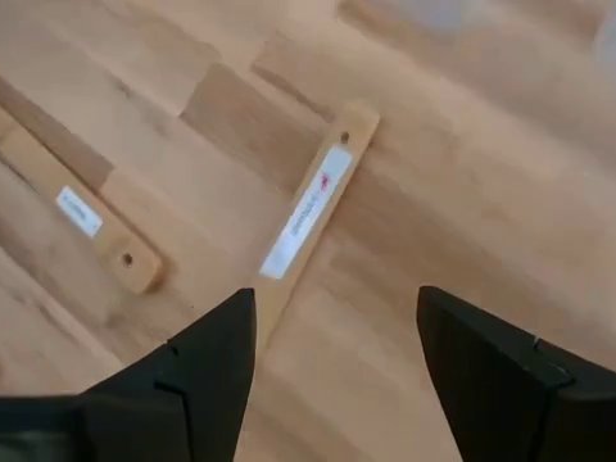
Operator: Depth to pixel (569, 128), please.
Robot: I'd say 0.183 m.
Operator: Depth to pixel (282, 130), please.
Robot: I'd say 0.220 m.
Operator: Depth to pixel (180, 345), please.
Robot: I'd say 0.073 m.
Operator: Depth to pixel (484, 304), please.
Robot: I'd say 0.186 m.
Operator: Depth to pixel (221, 127), please.
Robot: I'd say 0.230 m.
Operator: Depth to pixel (420, 119), please.
Robot: I'd say 0.201 m.
Operator: I'd like to know the distance between pixel (484, 304) and pixel (180, 345).
Robot: Straight line: 0.152 m.
Operator: distance pixel (221, 127) and pixel (282, 130)
Robot: Looks like 0.036 m.
